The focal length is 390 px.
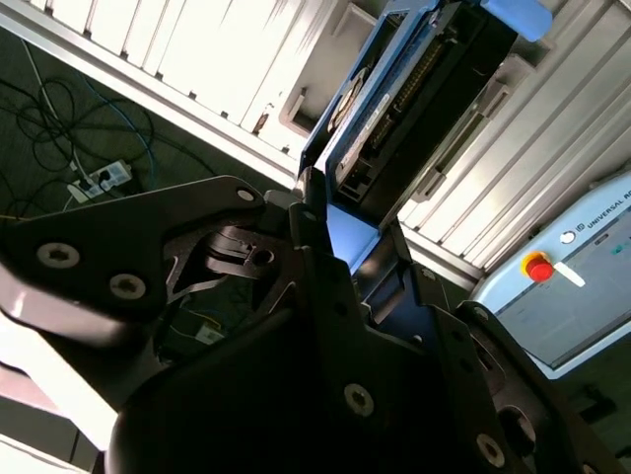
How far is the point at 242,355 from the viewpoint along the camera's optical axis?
0.071 metres

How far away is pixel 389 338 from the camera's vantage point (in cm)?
9.2

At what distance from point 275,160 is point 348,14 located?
0.176 metres

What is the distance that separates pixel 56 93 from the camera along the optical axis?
1234mm

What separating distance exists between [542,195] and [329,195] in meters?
0.453

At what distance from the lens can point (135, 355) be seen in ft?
0.224

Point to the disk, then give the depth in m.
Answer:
(419, 83), 0.124 m

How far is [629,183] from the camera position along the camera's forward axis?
442mm

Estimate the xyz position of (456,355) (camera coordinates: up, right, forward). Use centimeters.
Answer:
(-2.7, 3.2, 8.8)

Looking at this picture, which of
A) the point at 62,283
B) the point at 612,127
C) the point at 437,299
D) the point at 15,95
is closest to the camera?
the point at 62,283

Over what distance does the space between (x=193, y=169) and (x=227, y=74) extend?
3.254ft

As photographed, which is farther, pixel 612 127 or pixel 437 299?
pixel 612 127

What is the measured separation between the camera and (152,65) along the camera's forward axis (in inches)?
16.47

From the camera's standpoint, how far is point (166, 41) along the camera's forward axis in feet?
1.339

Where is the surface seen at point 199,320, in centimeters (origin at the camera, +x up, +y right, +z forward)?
(-36.9, -49.7, 168.7)

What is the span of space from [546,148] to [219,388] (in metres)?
0.509

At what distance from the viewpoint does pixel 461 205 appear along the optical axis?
1.636 ft

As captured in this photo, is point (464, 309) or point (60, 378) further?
point (464, 309)
